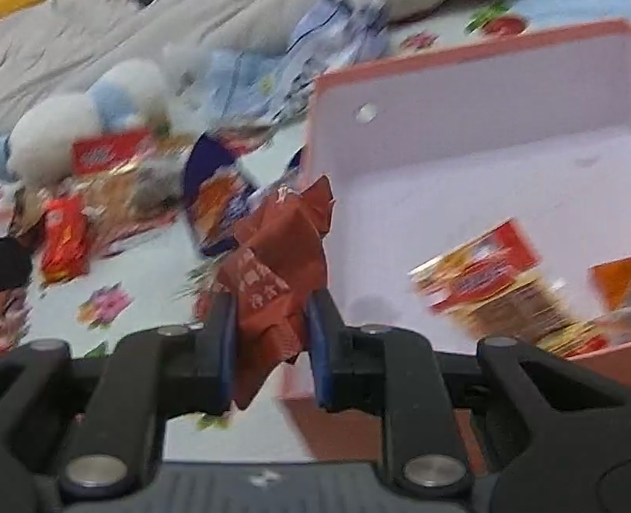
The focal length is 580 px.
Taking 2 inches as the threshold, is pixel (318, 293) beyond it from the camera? Yes
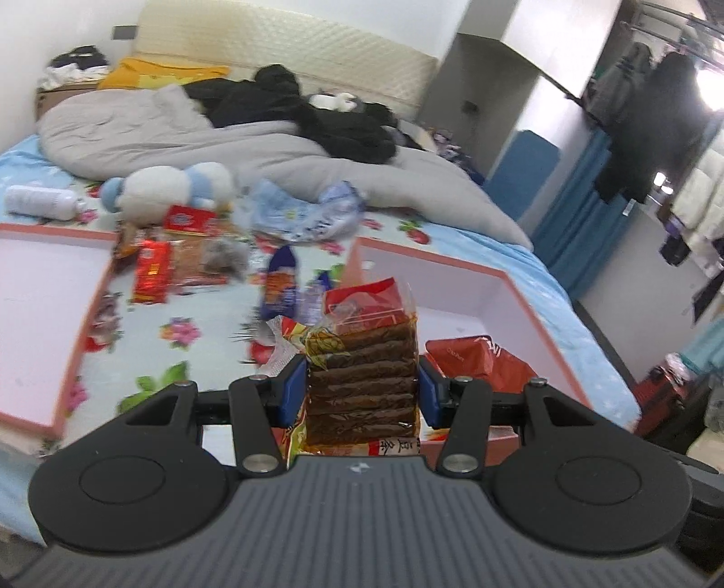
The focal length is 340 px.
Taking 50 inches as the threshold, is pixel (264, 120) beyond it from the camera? No
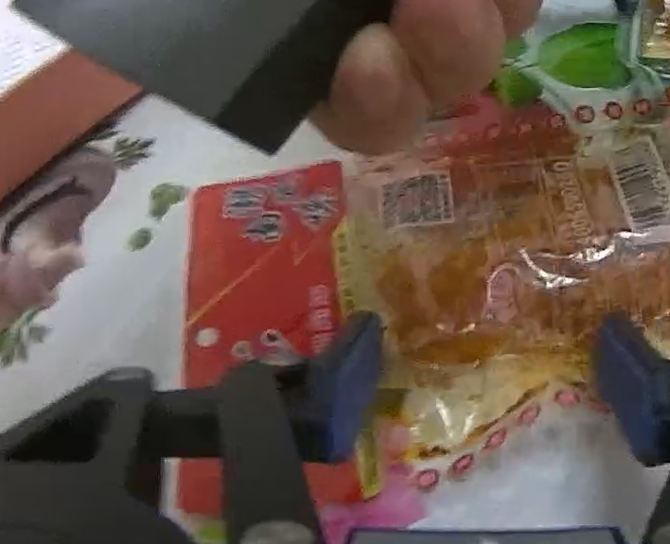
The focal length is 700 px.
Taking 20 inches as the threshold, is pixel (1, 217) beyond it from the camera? No
